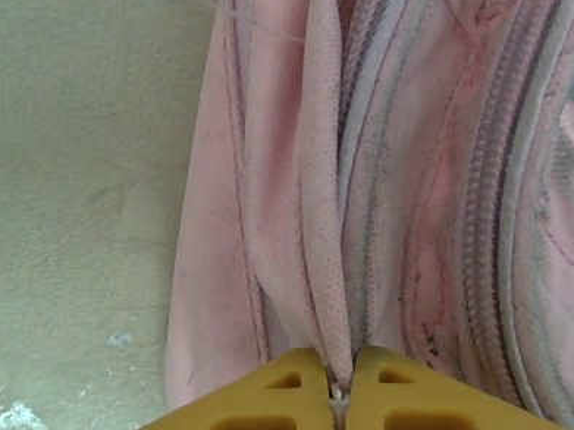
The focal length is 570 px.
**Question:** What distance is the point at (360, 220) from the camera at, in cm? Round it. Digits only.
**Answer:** 10

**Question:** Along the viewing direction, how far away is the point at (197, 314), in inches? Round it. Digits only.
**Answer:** 6

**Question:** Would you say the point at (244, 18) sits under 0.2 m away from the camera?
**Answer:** yes

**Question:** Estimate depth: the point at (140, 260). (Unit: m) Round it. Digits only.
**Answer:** 0.15

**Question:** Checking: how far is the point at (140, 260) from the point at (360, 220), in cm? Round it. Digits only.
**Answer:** 7

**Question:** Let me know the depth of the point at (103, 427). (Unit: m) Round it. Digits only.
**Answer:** 0.15

